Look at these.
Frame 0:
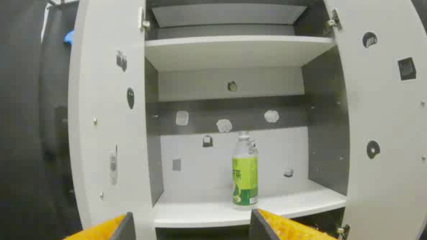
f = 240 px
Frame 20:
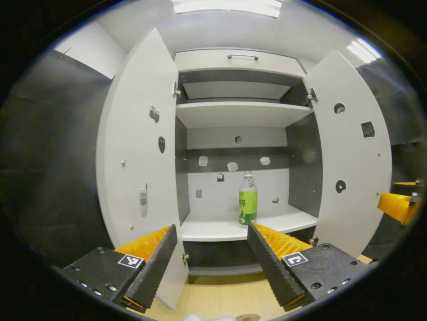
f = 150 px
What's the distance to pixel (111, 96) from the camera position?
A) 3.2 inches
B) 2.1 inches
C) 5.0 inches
C

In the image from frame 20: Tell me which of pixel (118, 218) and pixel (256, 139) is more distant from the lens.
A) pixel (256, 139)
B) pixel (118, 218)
A

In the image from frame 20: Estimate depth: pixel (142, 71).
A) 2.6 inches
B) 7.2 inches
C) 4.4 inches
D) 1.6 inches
B

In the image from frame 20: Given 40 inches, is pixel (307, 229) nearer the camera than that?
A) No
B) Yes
B

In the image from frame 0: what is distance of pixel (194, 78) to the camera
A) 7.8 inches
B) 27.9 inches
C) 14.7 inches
B

